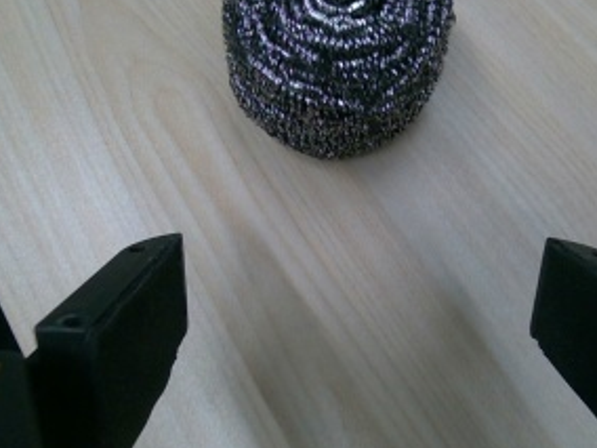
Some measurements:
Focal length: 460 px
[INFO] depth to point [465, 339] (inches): 4.7
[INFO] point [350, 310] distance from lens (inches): 4.9
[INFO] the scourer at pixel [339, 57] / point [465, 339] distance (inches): 3.1
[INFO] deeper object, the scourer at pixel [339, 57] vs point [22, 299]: point [22, 299]
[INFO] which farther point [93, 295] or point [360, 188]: point [360, 188]
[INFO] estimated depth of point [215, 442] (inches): 4.7
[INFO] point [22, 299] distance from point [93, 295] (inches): 3.2
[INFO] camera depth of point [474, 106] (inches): 5.3
